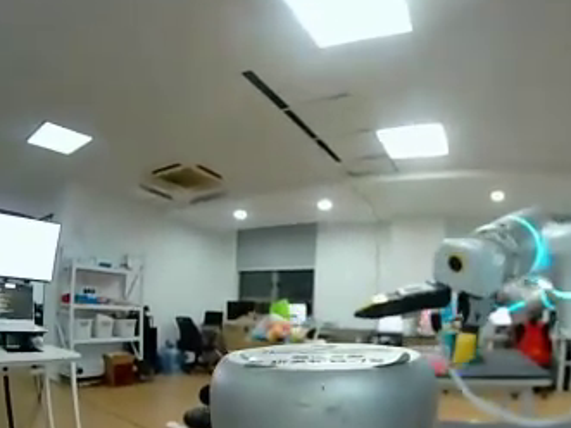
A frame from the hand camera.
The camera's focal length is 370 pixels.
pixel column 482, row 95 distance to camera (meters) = 2.43
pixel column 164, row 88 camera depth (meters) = 2.67
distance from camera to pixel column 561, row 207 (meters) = 4.00
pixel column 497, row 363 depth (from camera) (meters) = 1.61
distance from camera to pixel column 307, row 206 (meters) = 5.09
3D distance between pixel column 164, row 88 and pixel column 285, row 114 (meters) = 1.03
